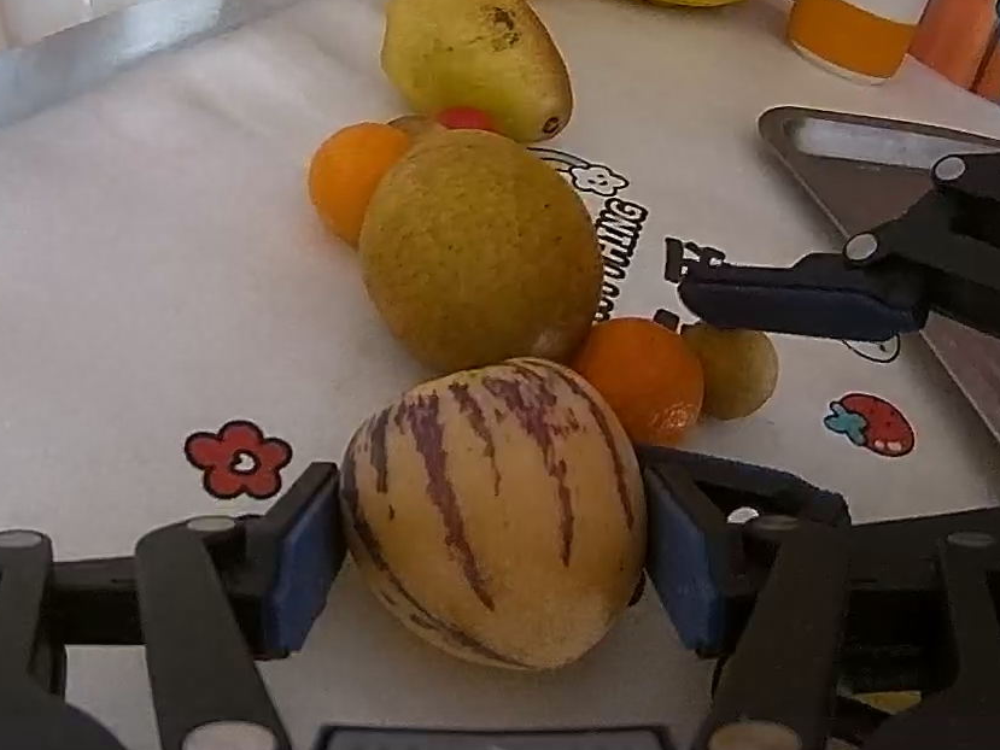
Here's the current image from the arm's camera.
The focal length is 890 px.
If you push the metal tray seen at (872,170) toward the centre of the photo, on which side of it are you, right or left?
A. right
B. left
A
To back away from the metal tray seen at (872,170), should the gripper move toward the right or left side of the image?
A. right
B. left
B
